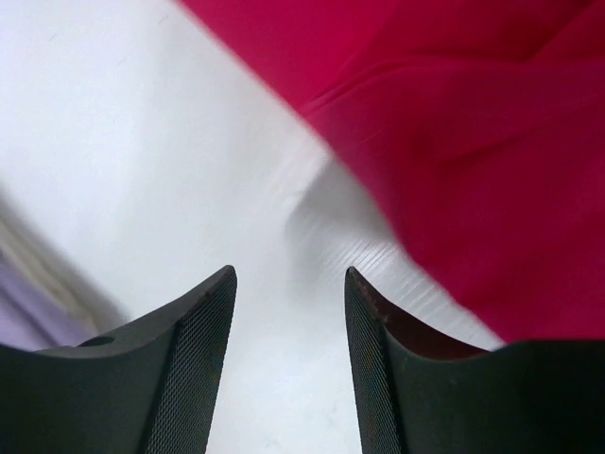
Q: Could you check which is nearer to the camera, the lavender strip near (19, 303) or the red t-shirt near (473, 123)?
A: The red t-shirt is nearer.
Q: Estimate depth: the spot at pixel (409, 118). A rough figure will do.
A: I'd say 14 centimetres.
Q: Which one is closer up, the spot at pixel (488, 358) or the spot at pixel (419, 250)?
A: The spot at pixel (488, 358) is closer to the camera.
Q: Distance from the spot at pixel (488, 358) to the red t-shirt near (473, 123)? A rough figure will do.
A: I get 12 centimetres.
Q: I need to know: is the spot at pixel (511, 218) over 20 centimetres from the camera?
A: no
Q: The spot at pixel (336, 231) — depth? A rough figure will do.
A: That's 18 centimetres.
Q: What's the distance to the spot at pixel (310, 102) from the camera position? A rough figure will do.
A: The spot at pixel (310, 102) sits about 16 centimetres away.
